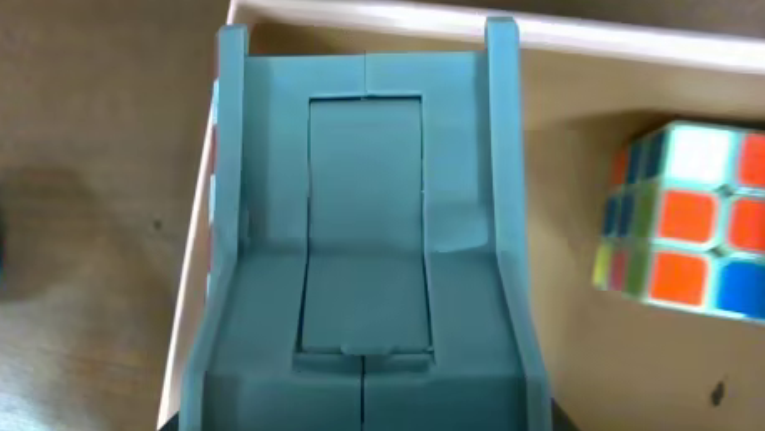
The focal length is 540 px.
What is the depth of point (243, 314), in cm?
8.2
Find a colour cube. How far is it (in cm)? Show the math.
Pixel: (739, 202)
Opposite edges: (720, 316), (748, 131)
Apparent span = sqrt((748 - 720)**2 + (316 - 131)**2) = 187 px
Physical span ~ 5.5 cm
Depth = focal length * physical span / apparent span = 540 * 5.5 / 187 = 15.9 cm
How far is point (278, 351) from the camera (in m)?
0.07
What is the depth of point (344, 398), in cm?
7.1
